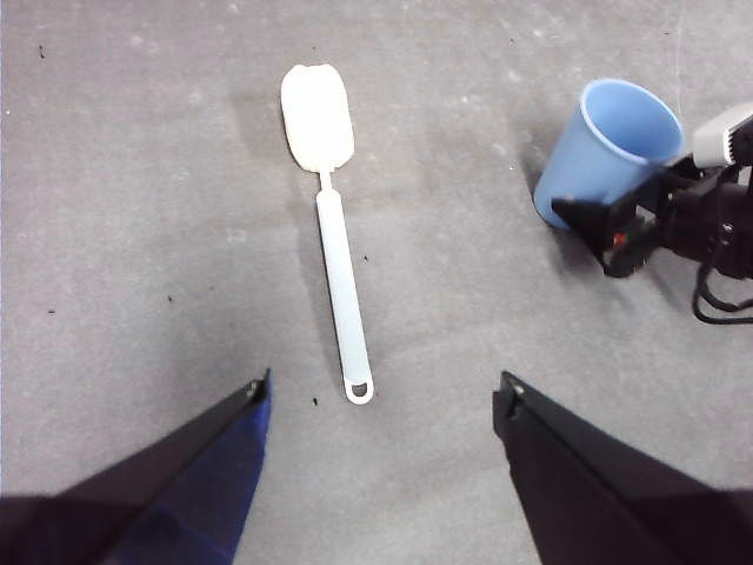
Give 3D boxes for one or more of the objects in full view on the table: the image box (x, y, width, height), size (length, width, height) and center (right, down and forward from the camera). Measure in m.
1. white spatula: [281, 65, 93, 340]; [0.261, 0.051, 0.058]; [-0.027, -0.047, 0.403] m

